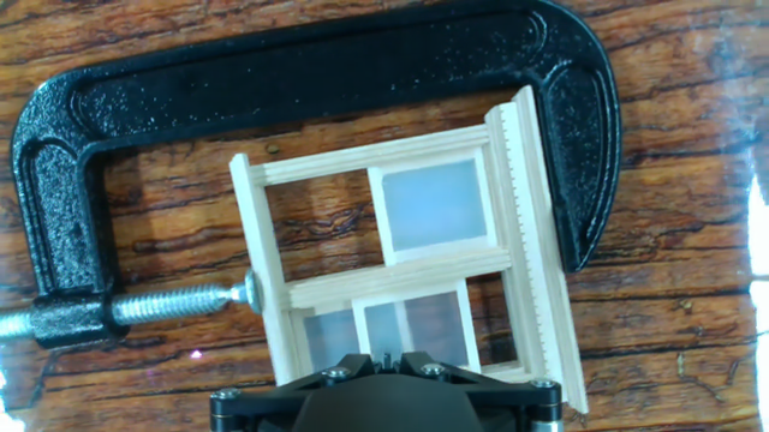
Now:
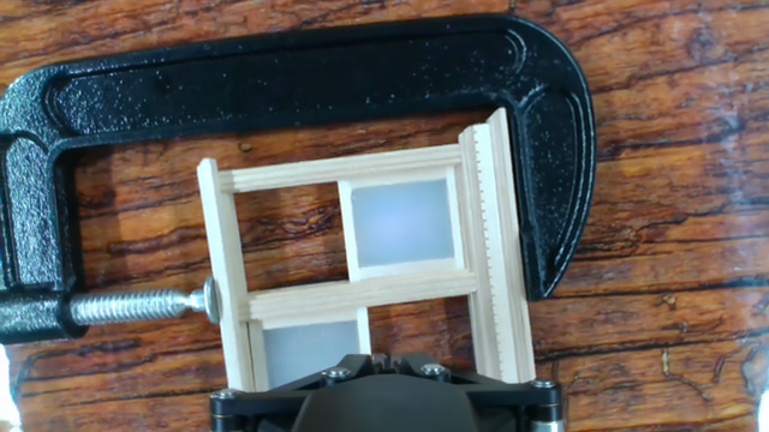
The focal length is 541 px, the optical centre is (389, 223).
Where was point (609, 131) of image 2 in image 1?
[631, 140]
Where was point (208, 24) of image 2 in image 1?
[236, 26]
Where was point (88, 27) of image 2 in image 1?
[115, 25]
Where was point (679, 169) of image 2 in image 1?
[697, 179]
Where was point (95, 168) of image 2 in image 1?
[121, 167]
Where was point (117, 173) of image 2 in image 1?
[143, 173]
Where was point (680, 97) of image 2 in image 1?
[700, 109]
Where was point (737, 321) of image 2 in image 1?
[750, 325]
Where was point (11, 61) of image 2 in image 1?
[36, 59]
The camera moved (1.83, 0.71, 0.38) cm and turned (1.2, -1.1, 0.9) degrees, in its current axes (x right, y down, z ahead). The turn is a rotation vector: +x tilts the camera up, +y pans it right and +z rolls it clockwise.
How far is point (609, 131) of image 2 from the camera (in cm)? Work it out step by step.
Same point in image 1: (631, 140)
Lens distortion: small
With the camera's turn undone = (631, 140) rotated by (-1.2, 1.1, -0.9) degrees = (642, 147)
Parallax in x = 642 − 609 = 33 px
Pixels from centre = 642 − 389 = 253 px
Depth = (focal length × move right − pixels from centre × move ahead) ÷ parallax = (541 × 1.83 − 253 × 0.38) ÷ 33 = (990.03 − 96.14) ÷ 33 = 893.89 ÷ 33 = 27.1 cm
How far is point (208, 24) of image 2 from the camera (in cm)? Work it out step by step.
Same point in image 1: (236, 26)
Lens distortion: small
With the camera's turn undone = (236, 26) rotated by (-1.2, 1.1, -0.9) degrees = (245, 42)
Parallax in x = 245 − 208 = 37 px
Pixels from centre = 245 − 389 = -144 px
Depth = (focal length × move right − pixels from centre × move ahead) ÷ parallax = (541 × 1.83 − (-144) × 0.38) ÷ 37 = (990.03 − (-54.72)) ÷ 37 = 1044.75 ÷ 37 = 28.2 cm
